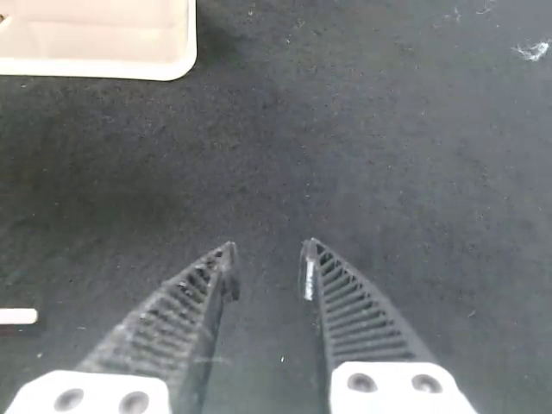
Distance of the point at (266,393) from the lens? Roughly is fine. Approx. 7in.
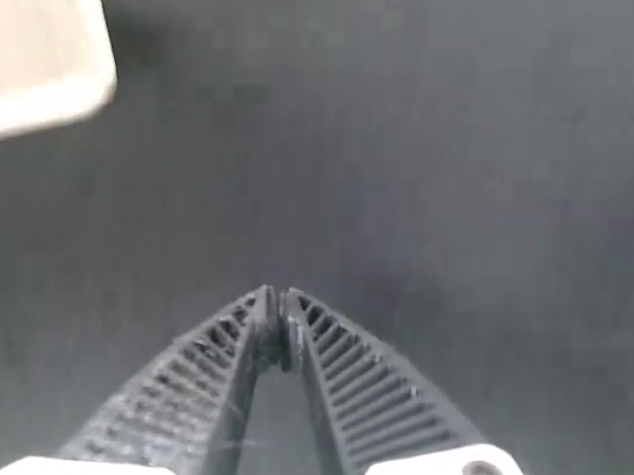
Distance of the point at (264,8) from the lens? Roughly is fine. Approx. 8in.
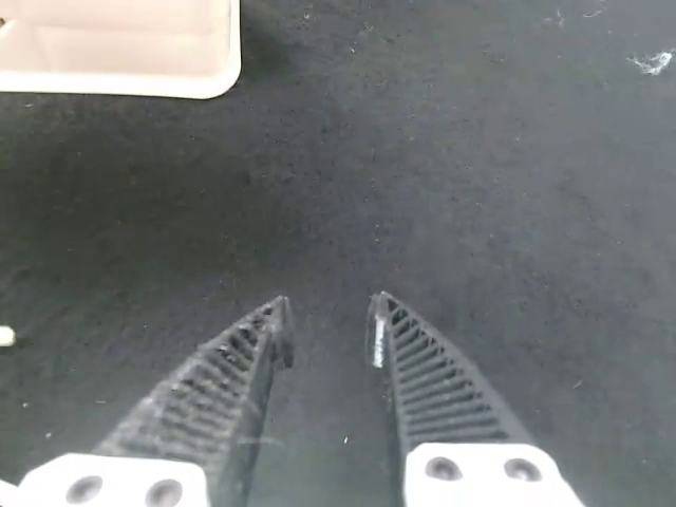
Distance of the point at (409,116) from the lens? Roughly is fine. Approx. 9in.
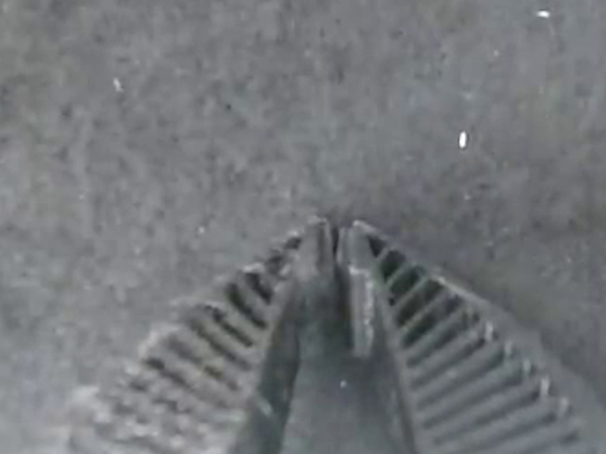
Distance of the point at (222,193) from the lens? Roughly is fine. Approx. 5in.
